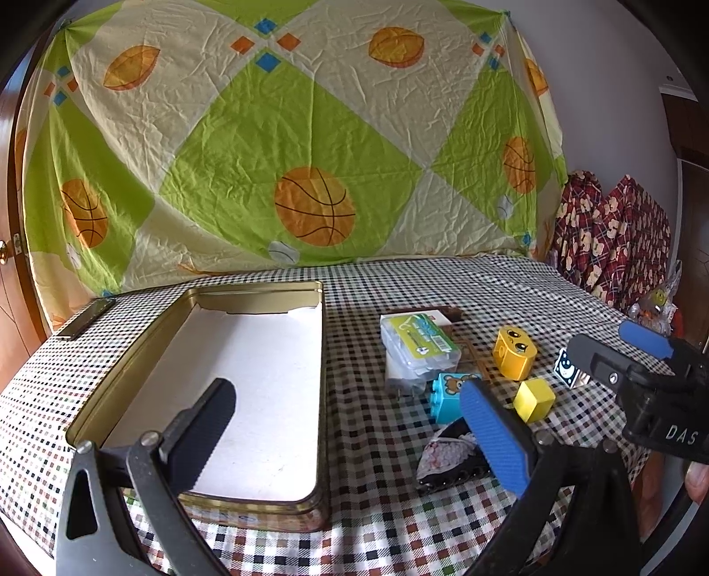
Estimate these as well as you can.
Quick sanity check: the spot at (x=511, y=360) more than 10 cm out from the camera?

Yes.

Quick sanity check: the spot at (x=191, y=168) more than 20 cm out from the camera?

Yes.

Quick sanity check: the spot at (x=567, y=258) more than 29 cm out from the camera?

Yes.

